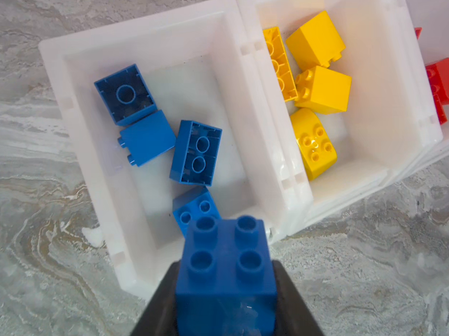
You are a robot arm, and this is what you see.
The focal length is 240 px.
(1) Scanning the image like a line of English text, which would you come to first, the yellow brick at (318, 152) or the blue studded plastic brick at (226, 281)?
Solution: the blue studded plastic brick
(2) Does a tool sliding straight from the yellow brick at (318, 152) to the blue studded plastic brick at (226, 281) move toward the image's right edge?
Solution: no
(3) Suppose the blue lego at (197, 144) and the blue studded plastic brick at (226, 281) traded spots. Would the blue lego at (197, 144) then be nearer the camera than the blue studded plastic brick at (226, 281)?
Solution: yes
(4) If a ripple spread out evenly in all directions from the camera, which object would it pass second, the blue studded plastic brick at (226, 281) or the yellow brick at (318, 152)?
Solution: the yellow brick
